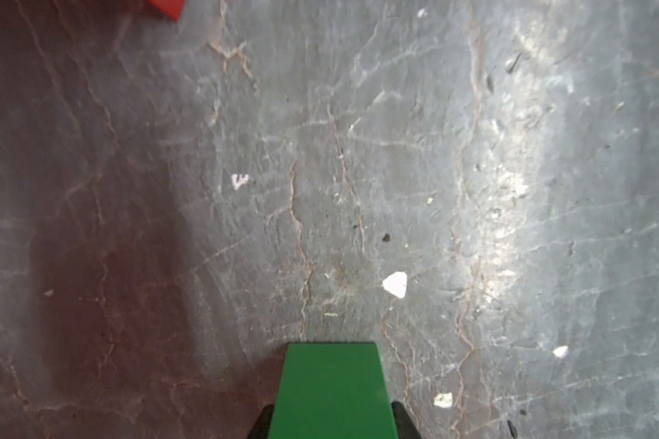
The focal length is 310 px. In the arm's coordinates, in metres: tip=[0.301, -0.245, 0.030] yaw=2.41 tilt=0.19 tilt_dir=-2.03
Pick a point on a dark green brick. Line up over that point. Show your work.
Dark green brick: at (331, 391)
Going straight down, the gripper lands at: (332, 419)
Offset right in the picture ≈ 0.000 m
Offset up in the picture ≈ 0.015 m
Picture right, in the arm's axes = (cos(yaw), sin(yaw)) = (cos(2.41), sin(2.41)) = (-0.744, 0.668)
Picture up, in the arm's axes = (-sin(yaw), cos(yaw)) = (-0.668, -0.744)
Move = offset right × picture right + offset up × picture up = 0.000 × (-0.744, 0.668) + 0.015 × (-0.668, -0.744) = (-0.010, -0.011) m
Goal = tip + move = (0.301, -0.245) + (-0.010, -0.011) = (0.291, -0.256) m
Distance to move = √((-0.010)² + (-0.011)²) = 0.015 m
Lined up before the move (within 0.02 m)? 0.015 < 0.02, so yes
